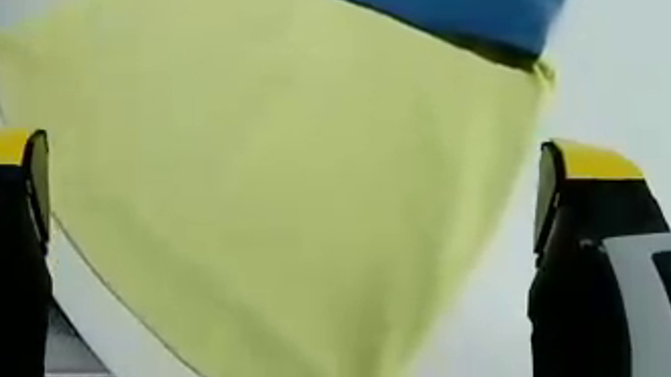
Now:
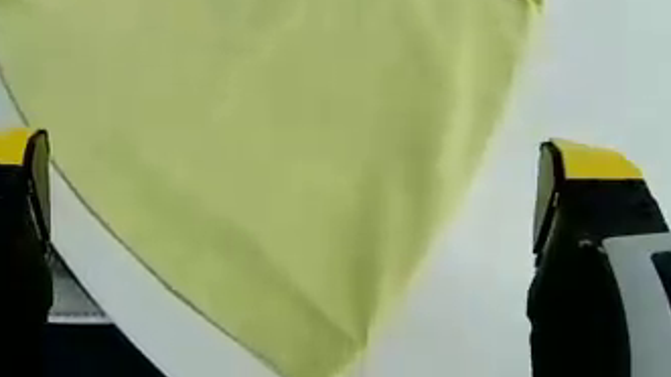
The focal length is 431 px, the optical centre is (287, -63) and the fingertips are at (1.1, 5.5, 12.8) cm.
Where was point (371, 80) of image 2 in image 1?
[381, 158]
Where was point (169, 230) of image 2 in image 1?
[175, 296]
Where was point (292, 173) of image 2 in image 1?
[301, 248]
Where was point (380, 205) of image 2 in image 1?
[386, 287]
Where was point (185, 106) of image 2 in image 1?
[193, 173]
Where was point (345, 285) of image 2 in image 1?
[350, 363]
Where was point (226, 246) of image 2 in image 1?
[233, 315]
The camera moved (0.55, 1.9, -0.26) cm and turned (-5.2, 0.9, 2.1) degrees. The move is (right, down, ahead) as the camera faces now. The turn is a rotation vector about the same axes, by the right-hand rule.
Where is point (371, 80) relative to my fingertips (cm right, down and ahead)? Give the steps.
Same point in image 1: (381, 158)
Lens distortion: too large to triangulate
Estimated depth ≈ 19.9 cm
Right of the camera ≈ 4.1 cm
Down from the camera ≈ 6.9 cm
Offset = (right, down, depth) - fingertips = (4.1, 6.9, 19.9) - (1.1, 5.5, 12.8) = (3.0, 1.4, 7.1) cm
Is that point where the fingertips would close? no
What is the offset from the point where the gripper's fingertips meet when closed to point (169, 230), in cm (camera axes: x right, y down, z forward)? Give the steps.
Same point in image 1: (175, 296)
Lens distortion: too large to triangulate
Estimated depth ≈ 14.6 cm
Right of the camera ≈ -5.0 cm
Down from the camera ≈ 12.3 cm
Offset = (right, down, depth) - fingertips = (-5.0, 12.3, 14.6) - (1.1, 5.5, 12.8) = (-6.1, 6.8, 1.8) cm
Is that point where the fingertips would close? no
